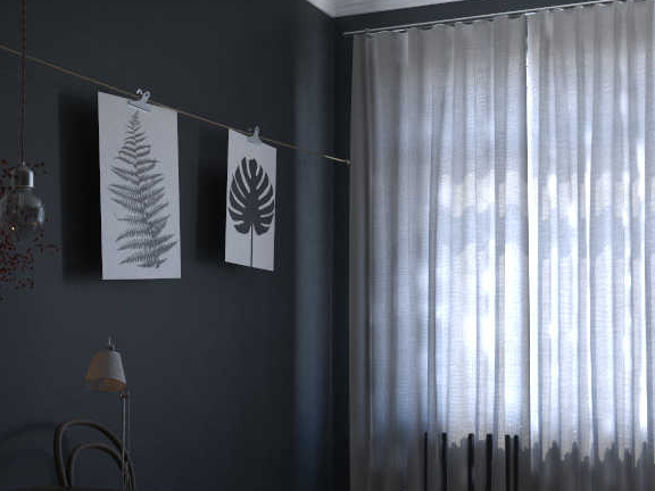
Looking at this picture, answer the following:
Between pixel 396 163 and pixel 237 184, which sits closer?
pixel 237 184

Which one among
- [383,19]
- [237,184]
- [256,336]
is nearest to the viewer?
[237,184]

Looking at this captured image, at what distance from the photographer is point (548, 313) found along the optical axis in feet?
15.3

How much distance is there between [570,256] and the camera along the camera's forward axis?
183 inches

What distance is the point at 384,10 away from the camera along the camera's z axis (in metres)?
5.43

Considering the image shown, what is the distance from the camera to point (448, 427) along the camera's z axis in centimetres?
486

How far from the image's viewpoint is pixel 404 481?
4.97 m

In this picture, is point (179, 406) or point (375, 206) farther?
point (375, 206)

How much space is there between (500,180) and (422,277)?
2.06ft

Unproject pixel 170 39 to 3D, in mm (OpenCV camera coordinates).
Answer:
(-630, -829, 4233)

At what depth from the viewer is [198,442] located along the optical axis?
14.0 ft

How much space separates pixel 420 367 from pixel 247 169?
132cm

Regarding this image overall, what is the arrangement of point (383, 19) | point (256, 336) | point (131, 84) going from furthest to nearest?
point (383, 19) > point (256, 336) > point (131, 84)

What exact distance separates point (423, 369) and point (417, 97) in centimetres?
137

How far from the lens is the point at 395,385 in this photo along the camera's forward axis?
5.04 metres

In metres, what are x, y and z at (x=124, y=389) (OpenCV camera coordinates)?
(-0.65, 0.46, 3.29)

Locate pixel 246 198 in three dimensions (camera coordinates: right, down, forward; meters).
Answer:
(-0.35, -0.20, 4.49)

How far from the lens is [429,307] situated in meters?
4.96

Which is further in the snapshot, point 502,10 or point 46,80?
point 502,10

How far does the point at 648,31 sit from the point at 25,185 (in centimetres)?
310

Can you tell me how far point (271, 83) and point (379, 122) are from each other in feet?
2.03

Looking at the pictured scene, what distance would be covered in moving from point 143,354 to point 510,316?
1799 mm

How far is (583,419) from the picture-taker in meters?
4.52
